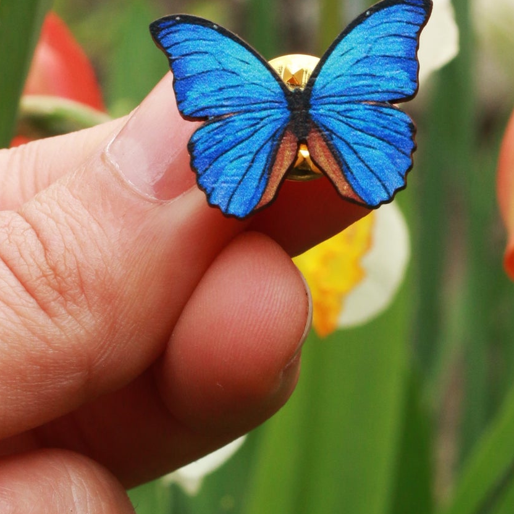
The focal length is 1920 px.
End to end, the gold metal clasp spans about 0.5 in.
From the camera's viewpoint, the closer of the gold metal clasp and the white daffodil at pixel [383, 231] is the gold metal clasp.
